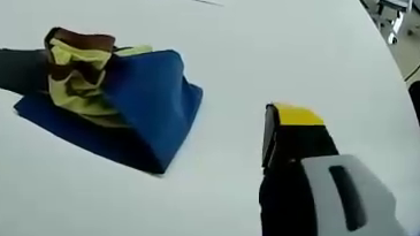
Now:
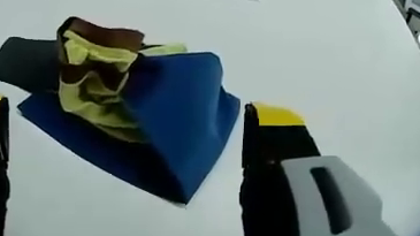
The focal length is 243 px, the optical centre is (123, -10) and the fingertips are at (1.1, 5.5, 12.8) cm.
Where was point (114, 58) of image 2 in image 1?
[91, 57]
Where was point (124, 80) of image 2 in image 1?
[102, 75]
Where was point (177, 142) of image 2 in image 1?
[150, 124]
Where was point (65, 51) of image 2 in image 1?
[52, 55]
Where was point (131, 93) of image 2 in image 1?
[109, 86]
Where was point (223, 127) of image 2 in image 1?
[188, 110]
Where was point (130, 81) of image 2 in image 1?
[107, 76]
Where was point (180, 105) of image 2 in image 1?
[148, 92]
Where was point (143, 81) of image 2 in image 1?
[117, 75]
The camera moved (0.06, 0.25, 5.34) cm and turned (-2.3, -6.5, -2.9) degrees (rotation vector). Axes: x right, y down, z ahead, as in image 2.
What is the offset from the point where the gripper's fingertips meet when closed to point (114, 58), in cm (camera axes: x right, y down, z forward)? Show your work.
Same point in image 1: (91, 57)
Lens distortion: too large to triangulate
Estimated depth ≈ 20.4 cm
Right of the camera = (x - centre x) * depth / focal length = (114 - 123) * 20.4 / 243 = -0.8 cm
Down from the camera = (y - centre y) * depth / focal length = (58 - (-10)) * 20.4 / 243 = 5.7 cm
Offset = (right, down, depth) - fingertips = (-0.8, 5.7, 20.4) - (1.1, 5.5, 12.8) = (-1.9, 0.2, 7.6) cm
Between the fingers? no
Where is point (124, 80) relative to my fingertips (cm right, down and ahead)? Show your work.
Same point in image 1: (102, 75)
Lens distortion: too large to triangulate
Estimated depth ≈ 21.3 cm
Right of the camera ≈ 0.1 cm
Down from the camera ≈ 8.2 cm
Offset = (right, down, depth) - fingertips = (0.1, 8.2, 21.3) - (1.1, 5.5, 12.8) = (-1.0, 2.7, 8.5) cm
Between the fingers? no
